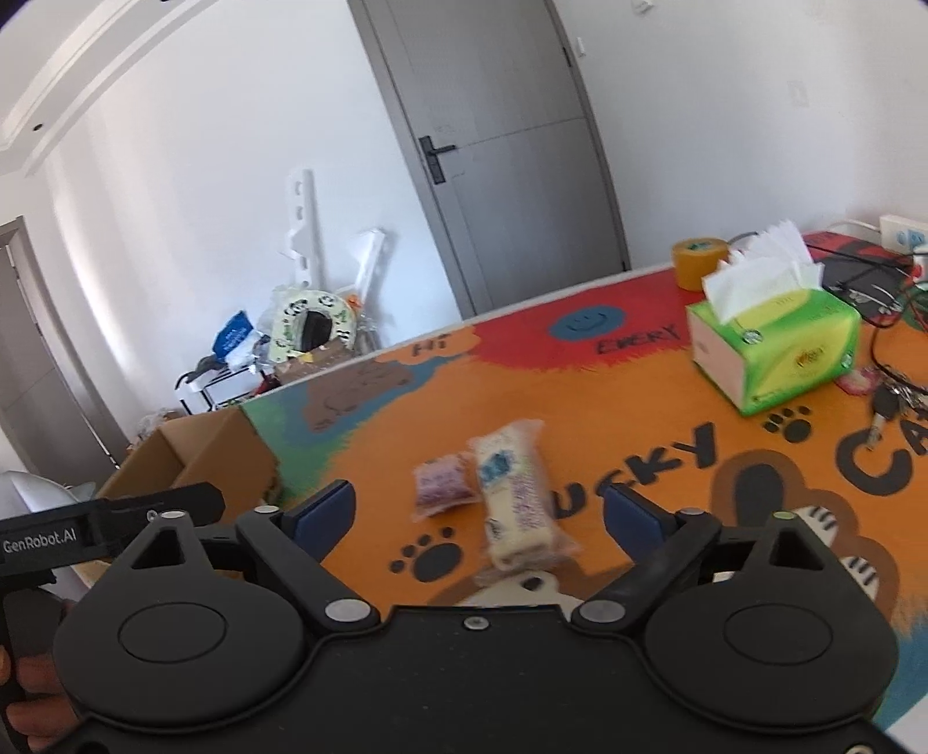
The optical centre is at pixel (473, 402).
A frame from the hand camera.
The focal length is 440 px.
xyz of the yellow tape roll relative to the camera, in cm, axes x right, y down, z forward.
(27.5, -14.8, 46.6)

